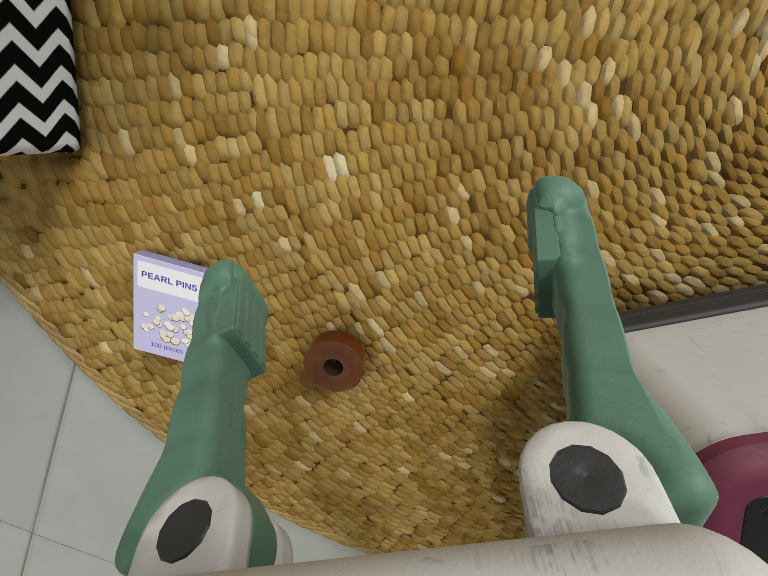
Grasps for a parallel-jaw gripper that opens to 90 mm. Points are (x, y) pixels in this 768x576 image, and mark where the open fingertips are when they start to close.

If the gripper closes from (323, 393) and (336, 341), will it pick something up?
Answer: No

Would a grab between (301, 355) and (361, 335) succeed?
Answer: Yes

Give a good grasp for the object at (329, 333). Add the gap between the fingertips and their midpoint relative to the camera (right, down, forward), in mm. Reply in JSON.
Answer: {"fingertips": [[303, 347], [368, 366]], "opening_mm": 90, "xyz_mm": [-64, 92, 487]}

